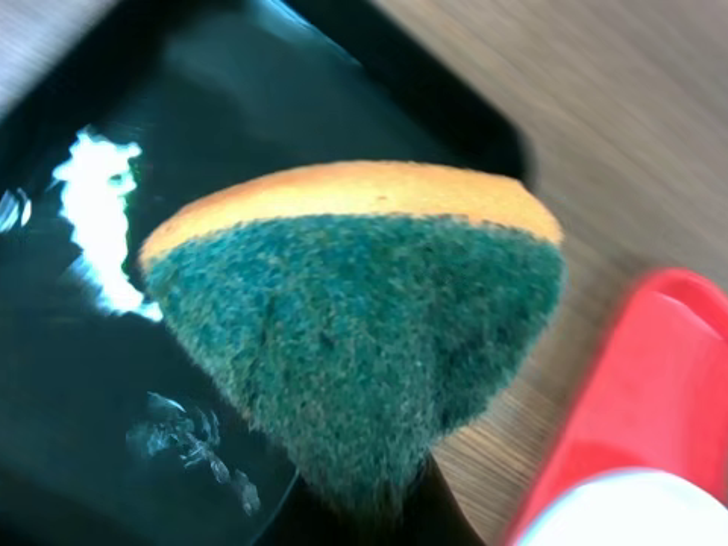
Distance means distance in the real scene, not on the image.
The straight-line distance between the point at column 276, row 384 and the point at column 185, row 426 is seventeen centimetres.
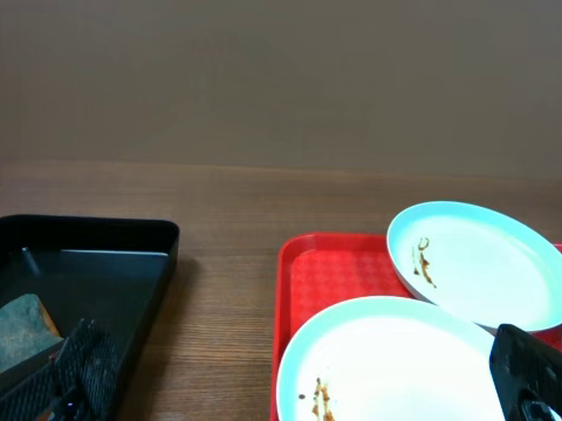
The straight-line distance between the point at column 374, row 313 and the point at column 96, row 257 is twenty-eight centimetres.
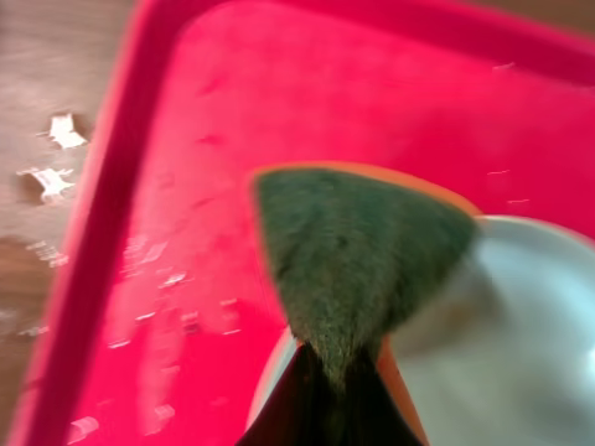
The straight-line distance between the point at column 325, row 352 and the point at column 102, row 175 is twelve centimetres.
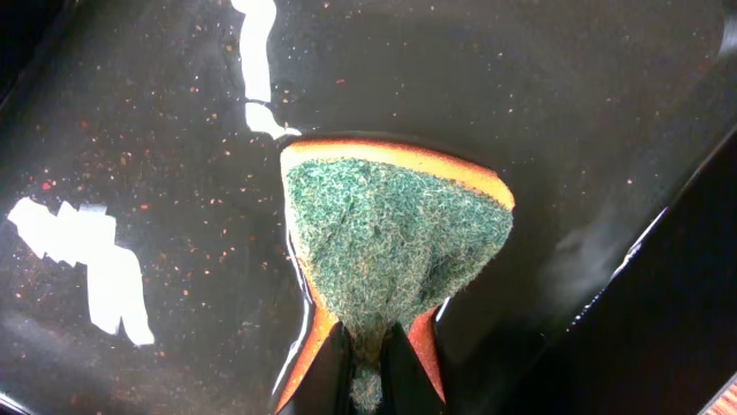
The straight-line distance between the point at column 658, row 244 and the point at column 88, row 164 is seventeen centimetres.
